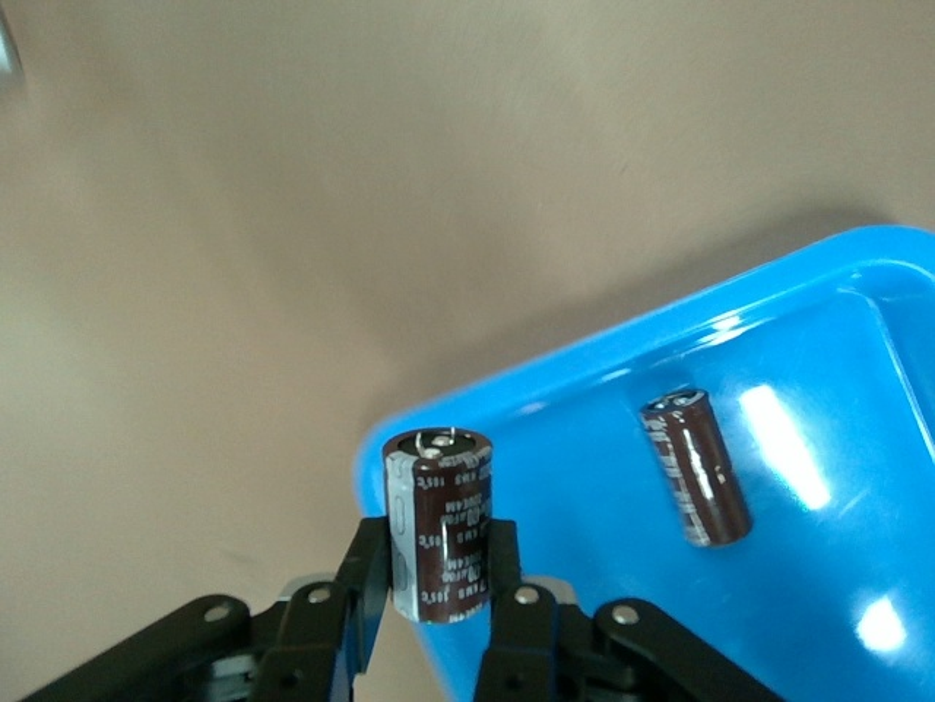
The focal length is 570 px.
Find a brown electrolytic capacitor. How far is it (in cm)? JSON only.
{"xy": [440, 505], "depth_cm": 14.3}
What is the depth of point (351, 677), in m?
0.120
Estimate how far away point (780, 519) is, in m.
0.253
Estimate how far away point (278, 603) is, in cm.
12.3
